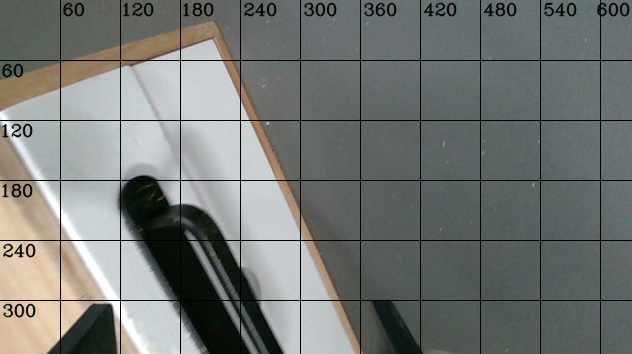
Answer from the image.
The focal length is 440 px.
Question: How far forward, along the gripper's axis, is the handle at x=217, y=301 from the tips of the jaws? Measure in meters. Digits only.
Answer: 0.060

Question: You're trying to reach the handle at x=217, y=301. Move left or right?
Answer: left

